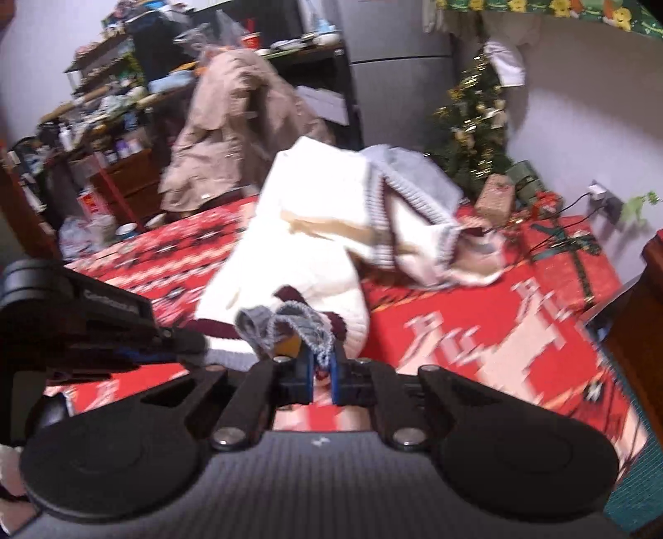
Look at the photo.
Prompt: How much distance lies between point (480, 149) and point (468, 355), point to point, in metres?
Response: about 1.213 metres

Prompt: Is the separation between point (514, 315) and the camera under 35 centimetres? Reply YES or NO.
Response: YES

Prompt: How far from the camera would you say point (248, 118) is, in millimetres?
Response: about 816 millimetres

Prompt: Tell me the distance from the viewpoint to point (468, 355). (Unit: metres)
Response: about 0.221 metres

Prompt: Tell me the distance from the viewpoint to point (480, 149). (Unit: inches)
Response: about 44.0 inches

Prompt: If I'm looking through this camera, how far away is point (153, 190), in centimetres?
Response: about 156.9 centimetres

